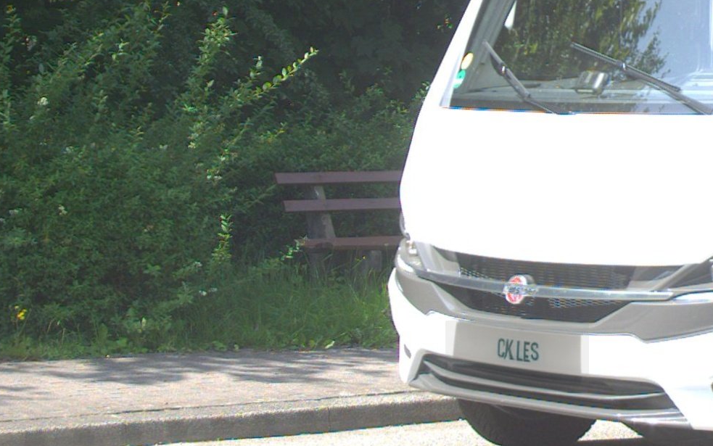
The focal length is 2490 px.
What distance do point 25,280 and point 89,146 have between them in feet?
2.48

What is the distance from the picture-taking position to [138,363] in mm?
11452

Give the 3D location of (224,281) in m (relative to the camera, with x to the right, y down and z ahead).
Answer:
(-0.67, 0.30, 12.78)

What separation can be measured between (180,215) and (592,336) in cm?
330

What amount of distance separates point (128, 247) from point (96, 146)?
1.64 feet

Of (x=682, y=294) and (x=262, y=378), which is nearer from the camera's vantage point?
(x=682, y=294)

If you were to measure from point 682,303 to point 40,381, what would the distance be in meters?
3.17

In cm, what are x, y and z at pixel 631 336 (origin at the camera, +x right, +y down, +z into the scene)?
(99, 41, 891)

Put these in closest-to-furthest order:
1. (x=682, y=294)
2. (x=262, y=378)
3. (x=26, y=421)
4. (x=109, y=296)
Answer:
(x=682, y=294)
(x=26, y=421)
(x=262, y=378)
(x=109, y=296)

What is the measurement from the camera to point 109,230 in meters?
11.7

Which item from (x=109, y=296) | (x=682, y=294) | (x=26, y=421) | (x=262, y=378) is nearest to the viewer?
(x=682, y=294)

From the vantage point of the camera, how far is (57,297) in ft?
39.6

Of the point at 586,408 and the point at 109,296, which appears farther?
the point at 109,296

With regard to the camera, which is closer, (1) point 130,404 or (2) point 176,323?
(1) point 130,404

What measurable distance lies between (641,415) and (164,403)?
2.04 metres

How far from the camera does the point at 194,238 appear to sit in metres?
12.0

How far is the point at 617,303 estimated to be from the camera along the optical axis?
9.12 metres

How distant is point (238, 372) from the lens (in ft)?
37.2

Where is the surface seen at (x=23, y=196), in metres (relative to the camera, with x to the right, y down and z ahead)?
(-1.54, -0.12, 11.61)

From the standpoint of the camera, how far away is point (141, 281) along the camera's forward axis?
12218 mm

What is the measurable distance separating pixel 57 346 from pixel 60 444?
2.13 metres

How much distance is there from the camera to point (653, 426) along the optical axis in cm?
1010

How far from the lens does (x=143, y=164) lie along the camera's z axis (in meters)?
11.8
